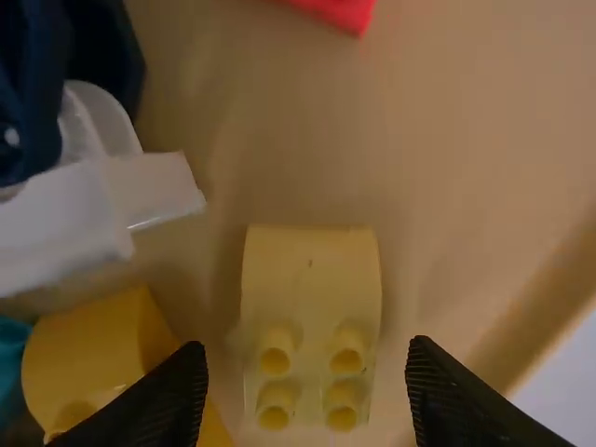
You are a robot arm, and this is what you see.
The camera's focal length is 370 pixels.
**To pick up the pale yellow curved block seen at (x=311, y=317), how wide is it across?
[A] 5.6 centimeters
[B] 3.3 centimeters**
[B]

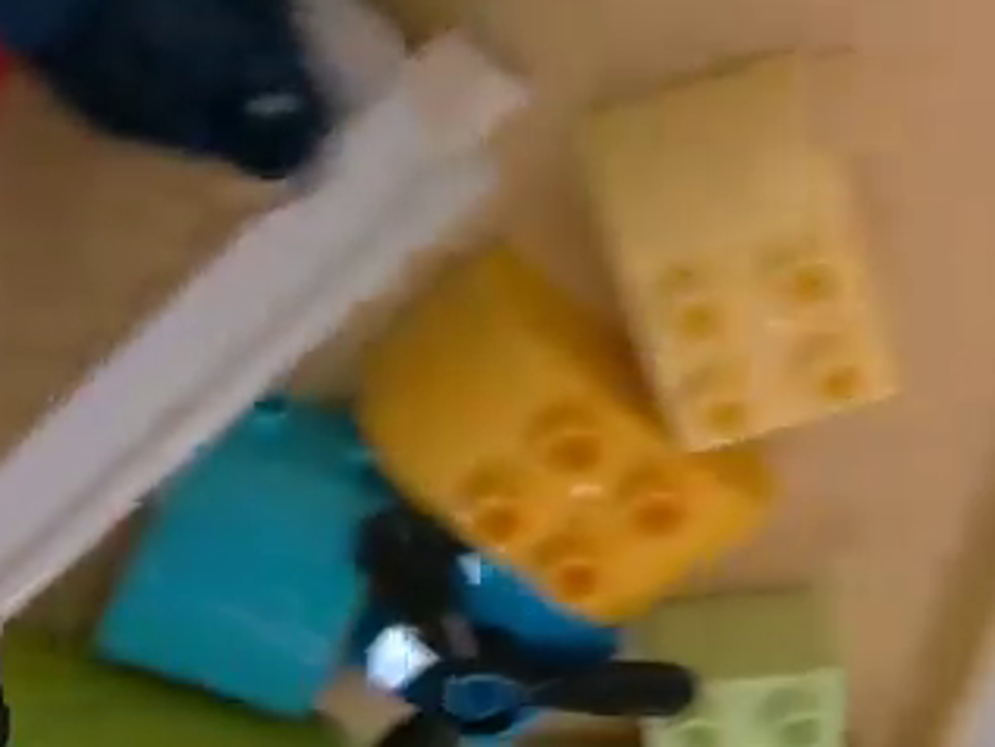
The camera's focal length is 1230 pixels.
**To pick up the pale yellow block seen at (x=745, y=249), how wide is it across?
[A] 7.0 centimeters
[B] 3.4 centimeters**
[B]

